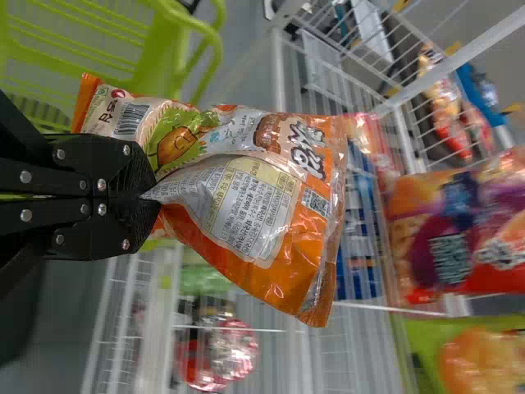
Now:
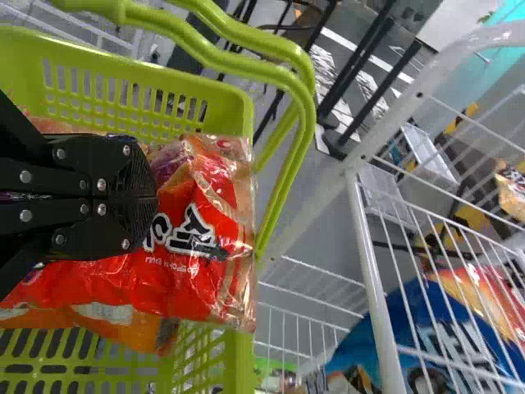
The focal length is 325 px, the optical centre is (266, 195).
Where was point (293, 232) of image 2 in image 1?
[230, 82]
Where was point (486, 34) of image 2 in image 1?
out of view
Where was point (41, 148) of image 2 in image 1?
on the gripper
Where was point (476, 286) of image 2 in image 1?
[356, 125]
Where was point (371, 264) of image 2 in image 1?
[278, 95]
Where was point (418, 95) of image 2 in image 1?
out of view
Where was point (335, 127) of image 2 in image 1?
out of view
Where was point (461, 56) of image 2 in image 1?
out of view
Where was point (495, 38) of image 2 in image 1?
out of view
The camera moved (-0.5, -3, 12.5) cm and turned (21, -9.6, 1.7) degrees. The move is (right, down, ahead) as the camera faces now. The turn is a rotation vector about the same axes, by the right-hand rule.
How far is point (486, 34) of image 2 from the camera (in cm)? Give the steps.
In image 1: out of view, so can't triangulate
Depth by eye ≈ 24.4 cm
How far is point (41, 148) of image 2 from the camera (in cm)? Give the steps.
In image 1: it moves with the camera, so can't triangulate
Depth by eye ≈ 10.6 cm
